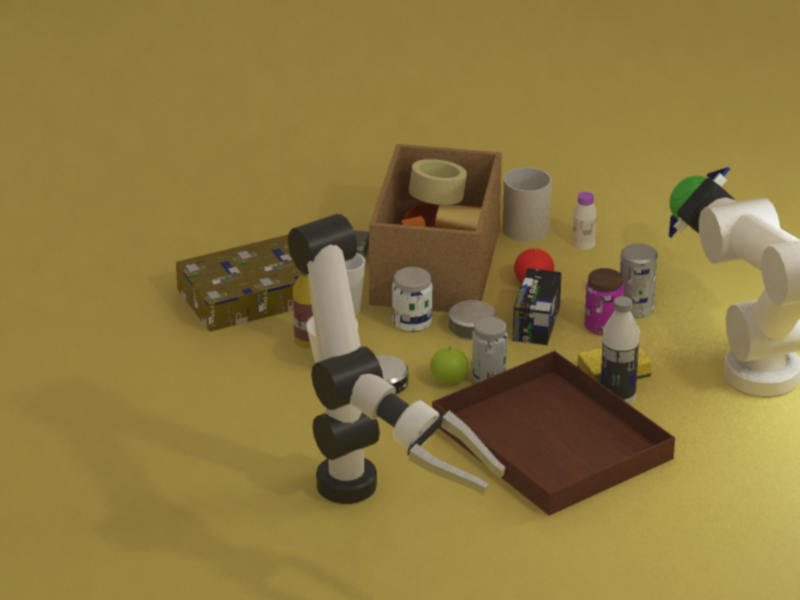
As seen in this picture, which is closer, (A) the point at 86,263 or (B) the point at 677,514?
(B) the point at 677,514

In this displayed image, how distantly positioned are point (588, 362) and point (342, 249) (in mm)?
651

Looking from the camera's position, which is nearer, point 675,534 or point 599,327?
point 675,534

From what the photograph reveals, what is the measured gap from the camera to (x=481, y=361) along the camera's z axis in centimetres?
435.5

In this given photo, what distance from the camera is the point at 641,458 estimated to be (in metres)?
4.156

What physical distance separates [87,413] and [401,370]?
0.542 metres

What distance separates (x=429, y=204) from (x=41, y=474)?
975mm

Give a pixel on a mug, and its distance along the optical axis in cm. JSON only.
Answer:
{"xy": [526, 204], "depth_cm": 474.5}

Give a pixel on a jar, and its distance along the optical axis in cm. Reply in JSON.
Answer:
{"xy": [488, 348], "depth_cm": 433.6}

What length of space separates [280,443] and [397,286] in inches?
16.16

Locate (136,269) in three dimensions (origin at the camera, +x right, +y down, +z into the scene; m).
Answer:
(-0.489, -0.057, 4.703)

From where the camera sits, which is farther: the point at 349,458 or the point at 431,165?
the point at 431,165

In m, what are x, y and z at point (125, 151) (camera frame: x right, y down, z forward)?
(-0.550, -0.298, 5.078)

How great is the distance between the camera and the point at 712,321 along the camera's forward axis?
4.561 meters

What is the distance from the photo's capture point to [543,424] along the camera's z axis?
4286 millimetres

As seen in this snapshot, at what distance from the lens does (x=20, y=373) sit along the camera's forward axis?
14.486 ft

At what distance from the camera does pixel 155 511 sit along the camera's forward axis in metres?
4.086

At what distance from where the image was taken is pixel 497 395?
14.297ft

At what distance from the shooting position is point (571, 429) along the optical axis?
14.023ft
